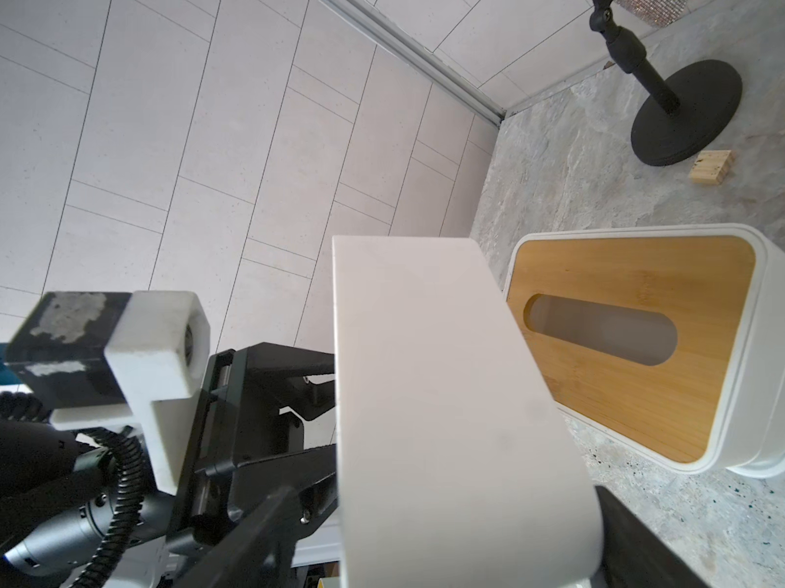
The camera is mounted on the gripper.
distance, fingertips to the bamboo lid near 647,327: 7in
